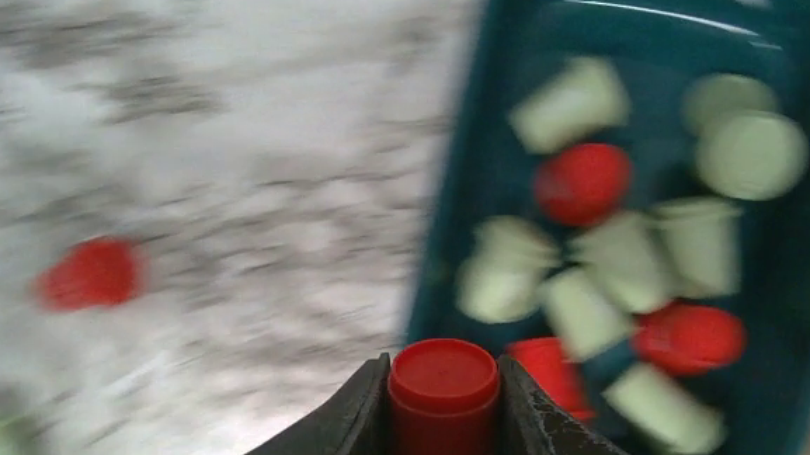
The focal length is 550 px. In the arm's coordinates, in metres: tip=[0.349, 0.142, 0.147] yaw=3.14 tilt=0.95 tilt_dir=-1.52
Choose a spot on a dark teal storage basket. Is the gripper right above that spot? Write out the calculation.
Dark teal storage basket: at (806, 30)
Spot straight below the gripper: (431, 374)
Offset right in the image ≈ 0.159 m
Offset up in the image ≈ 0.148 m
Image right, in the arm's axes = (cos(yaw), sin(yaw)) = (cos(3.14), sin(3.14)) = (-1.000, 0.002)
Image up, in the arm's axes = (-sin(yaw), cos(yaw)) = (-0.002, -1.000)
Move = offset right × image right + offset up × image up = 0.159 × (-1.000, 0.002) + 0.148 × (-0.002, -1.000) = (-0.159, -0.148) m
Goal = tip + move = (0.349, 0.142) + (-0.159, -0.148) = (0.190, -0.006) m
Length of the move = √((-0.159)² + (-0.148)²) = 0.217 m
Lined up (within 0.02 m)? 0.217 ≥ 0.02, so no
